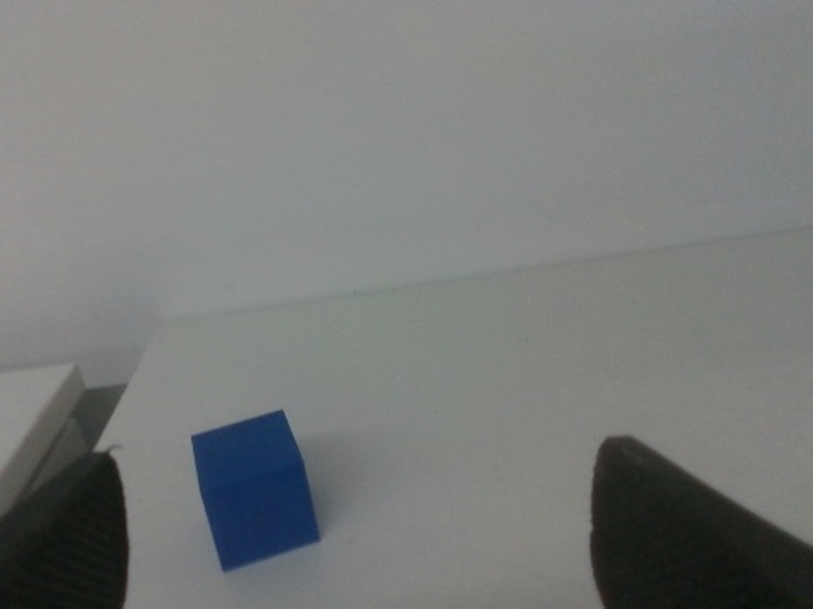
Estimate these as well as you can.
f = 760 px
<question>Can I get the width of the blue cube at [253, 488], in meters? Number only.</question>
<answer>0.049</answer>
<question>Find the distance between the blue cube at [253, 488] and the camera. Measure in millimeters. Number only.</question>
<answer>359</answer>
